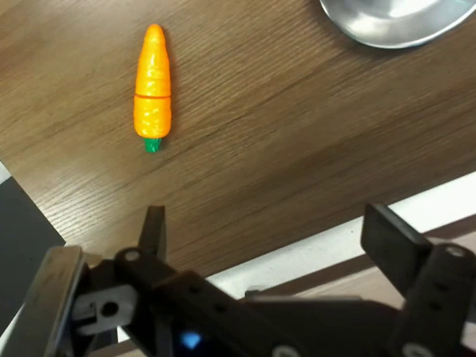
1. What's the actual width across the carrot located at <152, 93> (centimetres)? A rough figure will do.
3 cm
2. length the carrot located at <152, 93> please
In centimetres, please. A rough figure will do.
11 cm
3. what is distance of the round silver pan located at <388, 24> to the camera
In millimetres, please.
295 mm
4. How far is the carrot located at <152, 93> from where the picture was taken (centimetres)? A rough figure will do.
32 cm
